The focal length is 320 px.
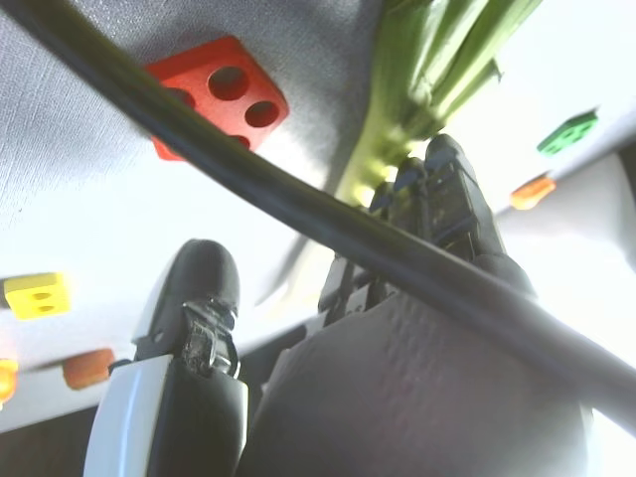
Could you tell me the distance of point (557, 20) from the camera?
14.9 centimetres

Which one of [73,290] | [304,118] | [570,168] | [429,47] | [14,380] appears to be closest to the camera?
[429,47]

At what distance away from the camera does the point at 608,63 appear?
20.6cm

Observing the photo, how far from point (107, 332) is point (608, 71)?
0.445m

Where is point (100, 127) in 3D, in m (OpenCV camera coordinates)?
(-0.080, -0.041, 0.108)

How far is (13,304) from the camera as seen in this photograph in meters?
0.167

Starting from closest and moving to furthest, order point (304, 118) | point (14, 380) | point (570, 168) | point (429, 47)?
point (429, 47) < point (304, 118) < point (14, 380) < point (570, 168)

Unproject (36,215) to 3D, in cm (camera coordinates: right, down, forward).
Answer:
(-12.4, -1.4, 13.1)

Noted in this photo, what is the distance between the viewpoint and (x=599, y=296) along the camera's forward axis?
1.608 feet

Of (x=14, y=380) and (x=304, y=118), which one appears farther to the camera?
(x=14, y=380)

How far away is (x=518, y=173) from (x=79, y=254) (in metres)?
0.392

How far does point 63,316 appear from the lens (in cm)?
22.2

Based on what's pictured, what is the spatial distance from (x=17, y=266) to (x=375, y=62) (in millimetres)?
192

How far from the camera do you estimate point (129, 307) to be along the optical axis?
0.255 meters

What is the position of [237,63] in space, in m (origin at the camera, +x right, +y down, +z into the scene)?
(-0.031, -0.058, 0.100)

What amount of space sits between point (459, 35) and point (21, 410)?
25.08 inches

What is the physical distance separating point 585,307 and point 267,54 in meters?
0.595

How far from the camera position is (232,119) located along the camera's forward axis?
0.118 metres

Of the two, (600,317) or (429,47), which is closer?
(429,47)

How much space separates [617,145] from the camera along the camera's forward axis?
436mm

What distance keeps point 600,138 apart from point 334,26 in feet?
1.313

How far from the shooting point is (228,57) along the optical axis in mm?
97

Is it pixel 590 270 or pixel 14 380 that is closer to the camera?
pixel 14 380
